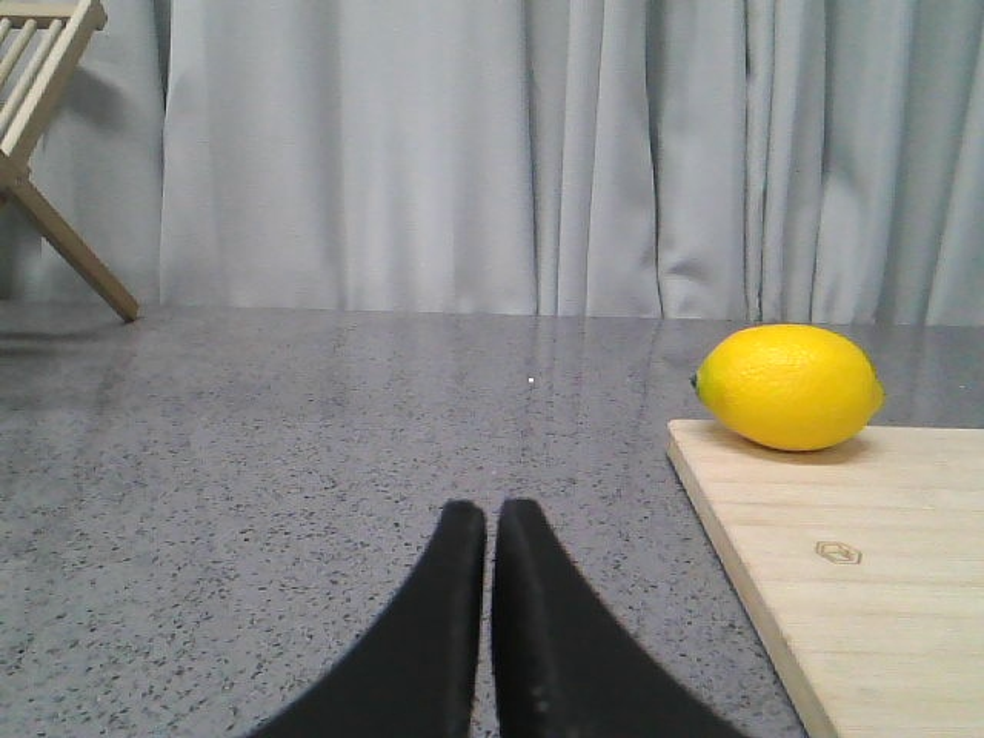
If x were measured leftward from the right edge, which of the lemon and the image centre would have the higher x, the object or the centre? the centre
From the camera's view, which way should the gripper move to reach the lemon: right or left? right
